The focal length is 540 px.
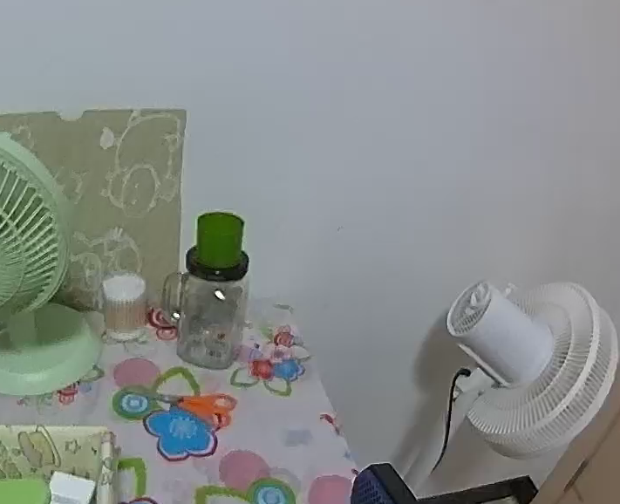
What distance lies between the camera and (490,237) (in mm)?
893

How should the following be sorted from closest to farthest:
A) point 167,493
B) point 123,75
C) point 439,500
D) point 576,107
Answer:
1. point 167,493
2. point 123,75
3. point 576,107
4. point 439,500

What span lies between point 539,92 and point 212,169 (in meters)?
0.538

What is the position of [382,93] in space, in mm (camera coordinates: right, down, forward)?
(106, -213, 710)

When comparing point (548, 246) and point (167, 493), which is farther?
point (548, 246)

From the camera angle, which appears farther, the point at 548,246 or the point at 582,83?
the point at 548,246

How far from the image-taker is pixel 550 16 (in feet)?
2.404

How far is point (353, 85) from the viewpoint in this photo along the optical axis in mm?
691

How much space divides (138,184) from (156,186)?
0.94 inches

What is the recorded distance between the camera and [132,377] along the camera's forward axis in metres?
0.606

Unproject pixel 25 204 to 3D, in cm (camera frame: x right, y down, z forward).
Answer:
(-23.6, -4.6, 40.9)

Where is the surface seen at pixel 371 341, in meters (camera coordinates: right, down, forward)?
(0.108, 0.149, 0.917)

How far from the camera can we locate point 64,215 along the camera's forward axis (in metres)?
0.440

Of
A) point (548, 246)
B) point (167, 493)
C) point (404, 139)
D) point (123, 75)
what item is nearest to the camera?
point (167, 493)

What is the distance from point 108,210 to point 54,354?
200mm

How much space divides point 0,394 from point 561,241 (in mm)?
965

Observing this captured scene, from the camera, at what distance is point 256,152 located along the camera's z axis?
2.269ft

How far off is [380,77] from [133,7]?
12.83 inches

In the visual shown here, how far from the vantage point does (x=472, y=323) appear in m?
0.755

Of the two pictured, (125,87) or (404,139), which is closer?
(125,87)

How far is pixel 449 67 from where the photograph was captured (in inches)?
28.43

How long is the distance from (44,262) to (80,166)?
218 mm

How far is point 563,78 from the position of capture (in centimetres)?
79.3
